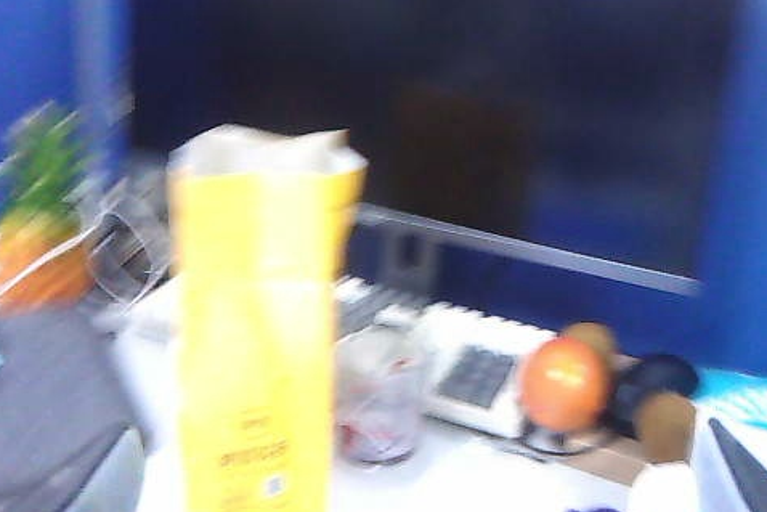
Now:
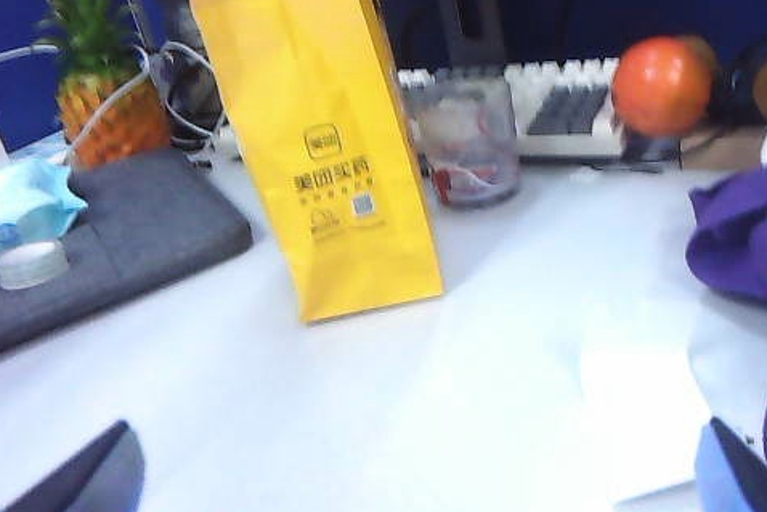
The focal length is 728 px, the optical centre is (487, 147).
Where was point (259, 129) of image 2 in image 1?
[200, 400]
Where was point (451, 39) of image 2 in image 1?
[387, 263]
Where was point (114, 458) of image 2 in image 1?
on the gripper
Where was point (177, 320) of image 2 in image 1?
out of view
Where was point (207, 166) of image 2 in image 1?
[117, 329]
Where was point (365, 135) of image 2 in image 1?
[294, 422]
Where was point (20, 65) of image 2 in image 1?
out of view
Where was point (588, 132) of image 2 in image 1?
[488, 407]
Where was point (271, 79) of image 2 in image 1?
[226, 358]
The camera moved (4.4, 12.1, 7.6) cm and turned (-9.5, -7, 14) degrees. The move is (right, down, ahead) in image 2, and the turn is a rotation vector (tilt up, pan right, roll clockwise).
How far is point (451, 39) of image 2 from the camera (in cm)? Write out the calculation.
In image 1: (387, 263)
Lens distortion: small
With the camera's turn undone = (387, 263) rotated by (9.5, 7, -14) degrees = (492, 151)
Shift in y = 151 - 39 = 112 px
Pixels from centre = 151 - 147 = 4 px
Depth = (focal length · move down - pixels from centre · move ahead) / shift = (728 · 12.1 - 4 · 7.6) / 112 = (8808.8 - 30.4) / 112 = 8778.4 / 112 = 78.4 cm
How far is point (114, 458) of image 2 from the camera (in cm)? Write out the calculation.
In image 1: it moves with the camera, so can't triangulate
Estimated depth ≈ 8.5 cm
